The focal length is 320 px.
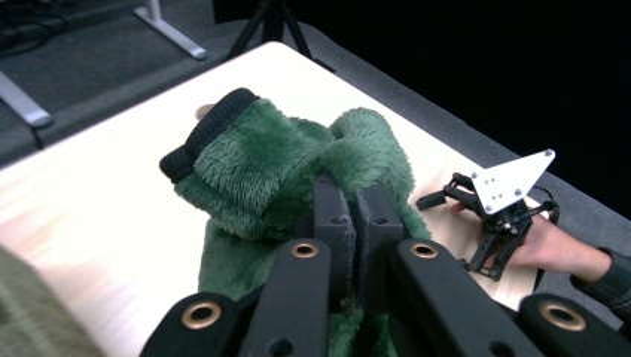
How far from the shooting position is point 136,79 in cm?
145.0

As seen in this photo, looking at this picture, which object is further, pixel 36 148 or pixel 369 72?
pixel 369 72

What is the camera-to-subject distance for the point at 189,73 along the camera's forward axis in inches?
61.05

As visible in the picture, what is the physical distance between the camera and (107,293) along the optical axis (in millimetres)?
324

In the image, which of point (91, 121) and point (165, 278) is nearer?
point (165, 278)

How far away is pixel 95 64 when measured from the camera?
1.45 m

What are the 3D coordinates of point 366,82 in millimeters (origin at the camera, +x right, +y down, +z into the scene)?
(264, -498, 1669)

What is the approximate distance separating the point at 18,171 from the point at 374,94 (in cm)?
145.5

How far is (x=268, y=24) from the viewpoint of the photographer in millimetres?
1512

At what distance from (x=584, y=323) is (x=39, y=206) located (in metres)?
0.47

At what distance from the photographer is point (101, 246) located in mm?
350

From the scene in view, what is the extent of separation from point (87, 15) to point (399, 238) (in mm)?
2137

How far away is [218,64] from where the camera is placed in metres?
1.64

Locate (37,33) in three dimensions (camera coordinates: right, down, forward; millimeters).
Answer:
(-1279, -670, 1478)

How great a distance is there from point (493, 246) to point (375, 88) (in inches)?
54.27

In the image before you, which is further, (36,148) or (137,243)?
(36,148)

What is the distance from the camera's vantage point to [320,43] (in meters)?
1.80

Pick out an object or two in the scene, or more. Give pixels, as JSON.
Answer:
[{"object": "black ribbed cuff", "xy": [204, 137]}]
